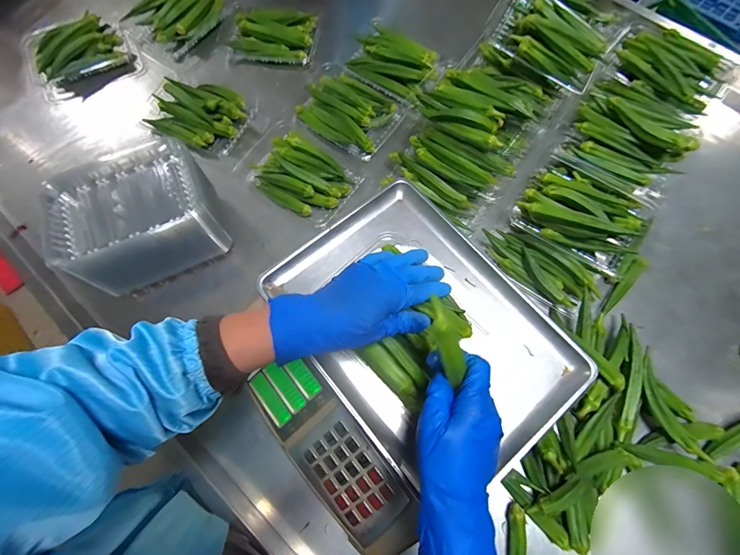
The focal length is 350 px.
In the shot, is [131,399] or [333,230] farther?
[333,230]

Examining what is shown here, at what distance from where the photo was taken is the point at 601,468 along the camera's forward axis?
42.8 centimetres

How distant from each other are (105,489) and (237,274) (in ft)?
1.198

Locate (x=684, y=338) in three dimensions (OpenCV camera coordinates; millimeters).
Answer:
(466, 90, 524)

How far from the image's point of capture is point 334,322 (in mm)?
331

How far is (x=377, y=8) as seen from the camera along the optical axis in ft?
3.682

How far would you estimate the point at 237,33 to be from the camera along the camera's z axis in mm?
707

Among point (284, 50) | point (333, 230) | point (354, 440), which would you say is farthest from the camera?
point (284, 50)

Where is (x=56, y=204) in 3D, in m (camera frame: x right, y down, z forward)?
(-0.438, -0.102, 0.492)

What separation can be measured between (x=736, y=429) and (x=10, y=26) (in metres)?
1.569

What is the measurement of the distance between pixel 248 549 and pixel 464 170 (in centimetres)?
55.7

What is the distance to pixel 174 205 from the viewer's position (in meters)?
0.483

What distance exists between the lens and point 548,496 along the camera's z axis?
0.430 m

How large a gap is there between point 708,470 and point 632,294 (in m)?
0.244

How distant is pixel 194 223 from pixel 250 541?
0.388 metres

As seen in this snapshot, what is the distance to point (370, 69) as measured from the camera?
0.672 m

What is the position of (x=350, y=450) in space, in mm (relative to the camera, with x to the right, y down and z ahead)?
(-23, 202, 412)

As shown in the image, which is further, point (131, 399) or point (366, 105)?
point (366, 105)

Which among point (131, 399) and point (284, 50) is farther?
point (284, 50)

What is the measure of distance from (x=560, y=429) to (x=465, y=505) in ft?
0.816

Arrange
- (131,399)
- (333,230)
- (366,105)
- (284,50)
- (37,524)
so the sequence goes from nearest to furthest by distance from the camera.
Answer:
(37,524), (131,399), (333,230), (366,105), (284,50)

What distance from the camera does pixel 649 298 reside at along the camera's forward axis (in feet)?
1.818

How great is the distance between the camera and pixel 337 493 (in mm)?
419
